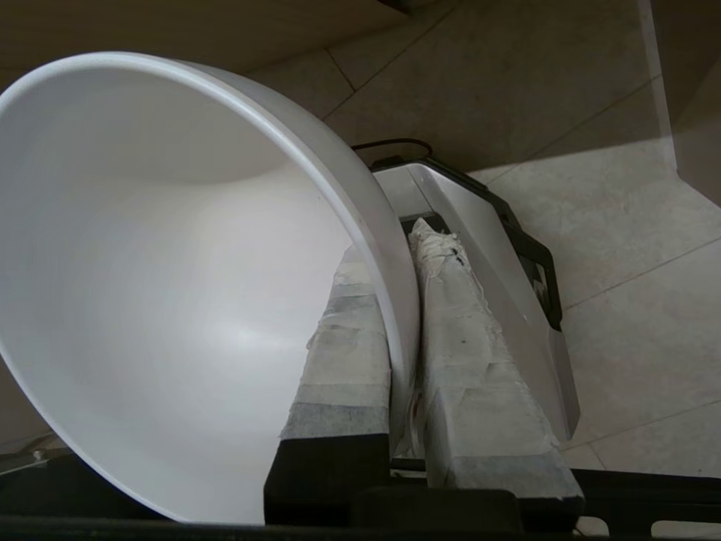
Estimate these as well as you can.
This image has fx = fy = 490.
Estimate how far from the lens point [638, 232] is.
39.2 inches

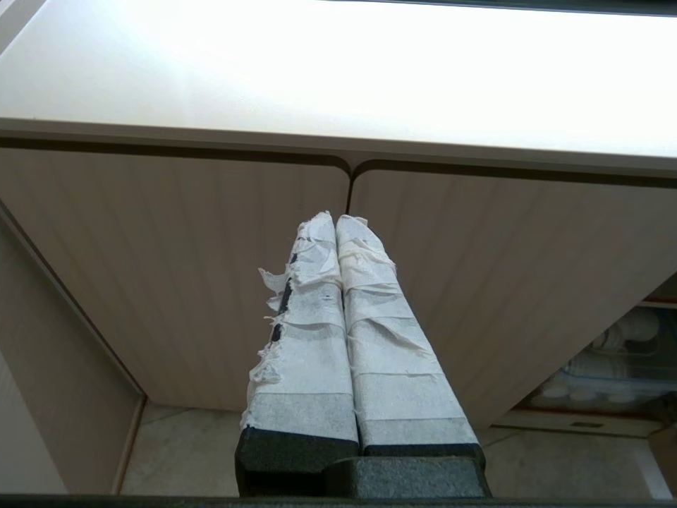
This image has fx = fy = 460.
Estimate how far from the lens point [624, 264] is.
23.3 inches

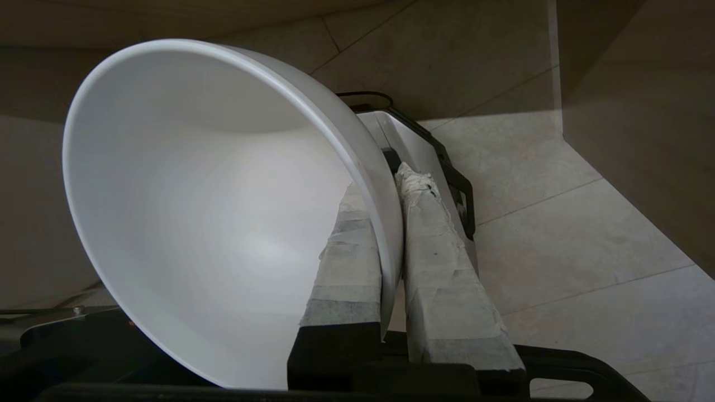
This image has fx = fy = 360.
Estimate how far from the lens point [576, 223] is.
42.0 inches

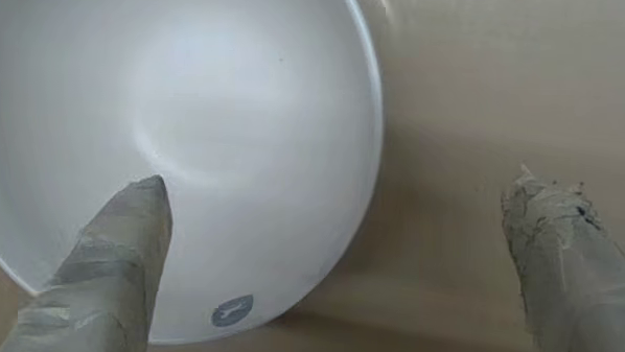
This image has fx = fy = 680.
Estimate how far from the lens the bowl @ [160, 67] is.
8.4 inches

